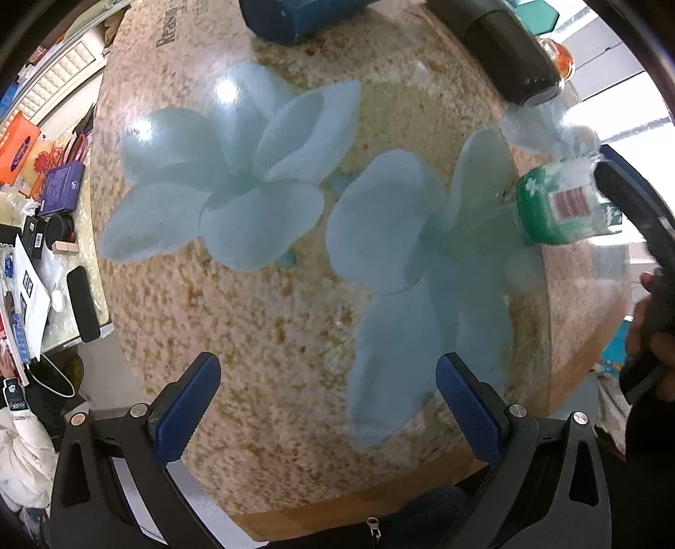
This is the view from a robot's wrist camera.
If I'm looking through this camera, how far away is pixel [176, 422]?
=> It's 0.065 m away.
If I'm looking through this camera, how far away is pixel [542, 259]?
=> It's 0.167 m away.
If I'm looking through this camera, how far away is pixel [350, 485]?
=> It's 0.152 m away.
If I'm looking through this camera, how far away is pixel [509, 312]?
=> It's 0.163 m away.
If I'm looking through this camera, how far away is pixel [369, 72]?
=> It's 0.142 m away.
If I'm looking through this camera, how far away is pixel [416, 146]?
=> It's 0.148 m away.
